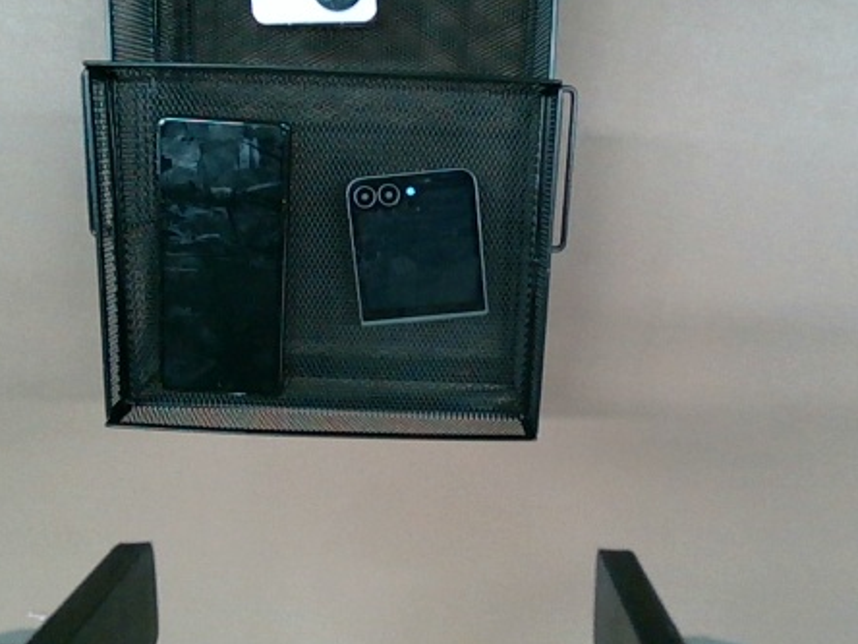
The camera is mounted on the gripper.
Could you tell me how long the phone located at (223,167) is in the real world (meters)?

It's 0.155 meters long.

Would the phone located at (223,167) go between two walls 0.05 meters apart? Yes or no?

No.

Tell me the distance from the camera to the phone located at (223,167). (in meters)

The depth is 0.412 meters.

